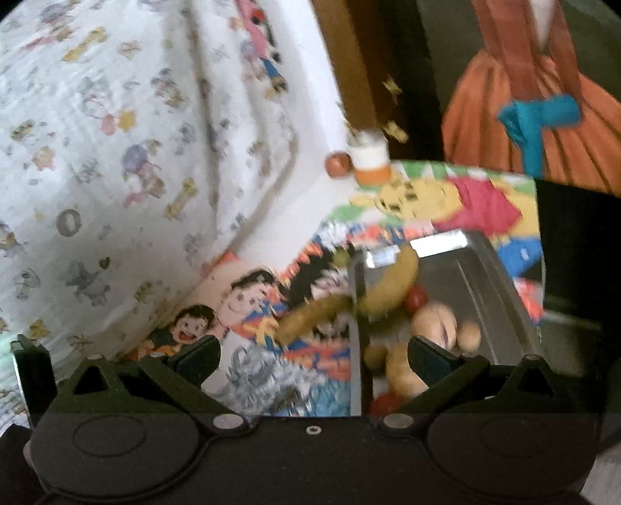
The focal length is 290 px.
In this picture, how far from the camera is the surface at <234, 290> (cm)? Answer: roughly 45.9 cm
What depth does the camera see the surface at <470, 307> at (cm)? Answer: roughly 30.3 cm
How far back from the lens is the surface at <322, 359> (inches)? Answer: roughly 12.6 in
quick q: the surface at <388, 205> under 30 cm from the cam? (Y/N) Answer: N
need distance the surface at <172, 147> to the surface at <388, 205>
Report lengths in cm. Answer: roughly 38.4 cm
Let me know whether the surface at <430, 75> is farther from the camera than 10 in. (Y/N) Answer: Y
